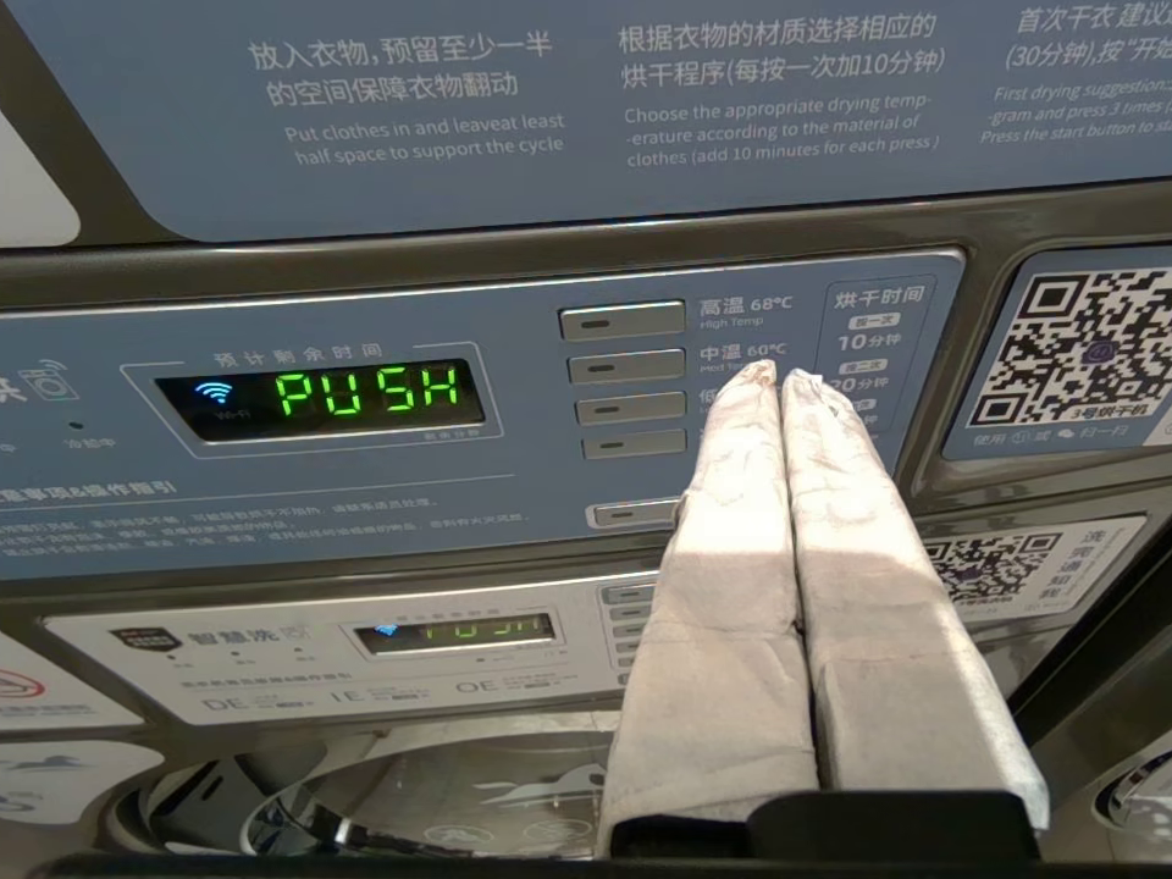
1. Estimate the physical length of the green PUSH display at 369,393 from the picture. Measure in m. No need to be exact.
0.07 metres.
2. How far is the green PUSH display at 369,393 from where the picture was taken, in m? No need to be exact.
0.19 metres.
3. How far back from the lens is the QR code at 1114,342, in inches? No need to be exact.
9 inches.
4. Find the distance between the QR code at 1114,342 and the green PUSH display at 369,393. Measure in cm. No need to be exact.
20 centimetres.
